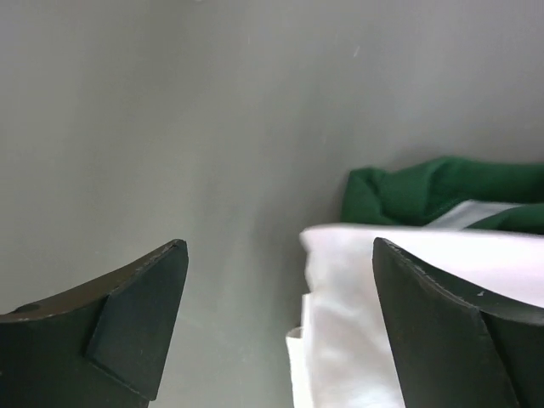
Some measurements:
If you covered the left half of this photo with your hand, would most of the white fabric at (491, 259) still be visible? yes
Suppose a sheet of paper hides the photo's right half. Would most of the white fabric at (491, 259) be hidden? yes
